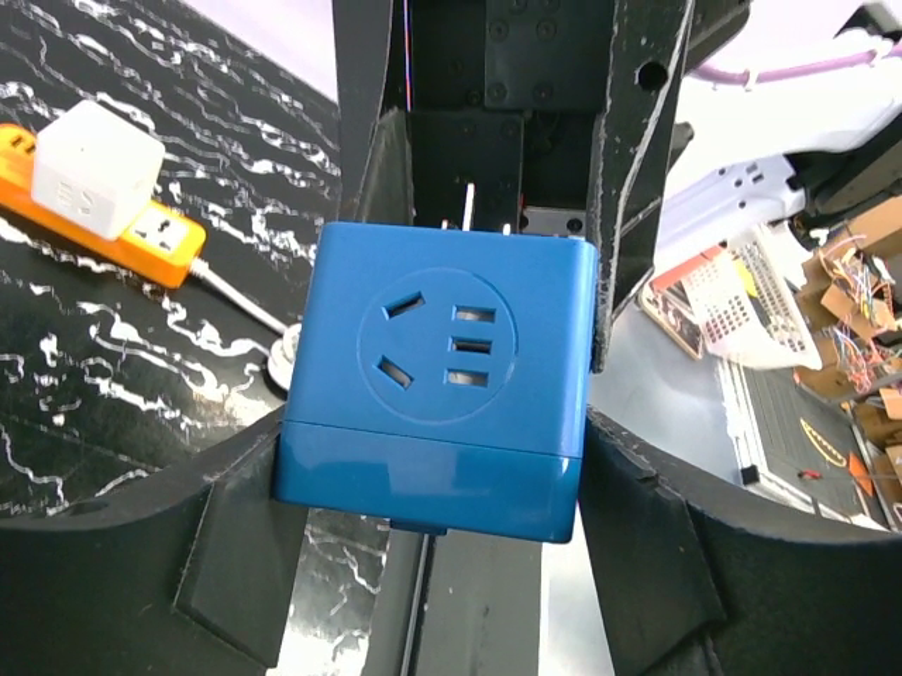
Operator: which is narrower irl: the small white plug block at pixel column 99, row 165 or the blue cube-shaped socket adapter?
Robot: the blue cube-shaped socket adapter
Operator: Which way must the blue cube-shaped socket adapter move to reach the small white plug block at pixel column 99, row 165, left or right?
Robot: left
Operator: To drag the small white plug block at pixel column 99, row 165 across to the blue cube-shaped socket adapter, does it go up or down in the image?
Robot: down
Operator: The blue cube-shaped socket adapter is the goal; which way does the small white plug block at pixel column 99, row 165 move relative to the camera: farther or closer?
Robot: closer
